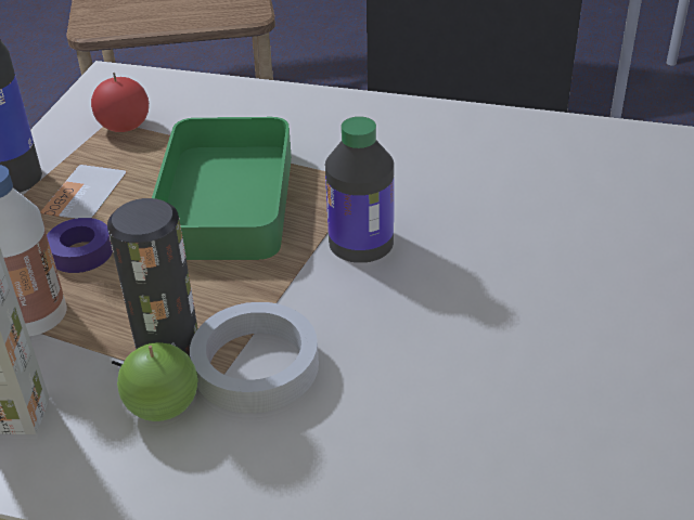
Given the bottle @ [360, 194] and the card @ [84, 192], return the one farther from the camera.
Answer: Probably the card.
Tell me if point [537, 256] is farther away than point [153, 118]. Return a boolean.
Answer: False
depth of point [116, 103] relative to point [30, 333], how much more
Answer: Depth difference is 207 millimeters.
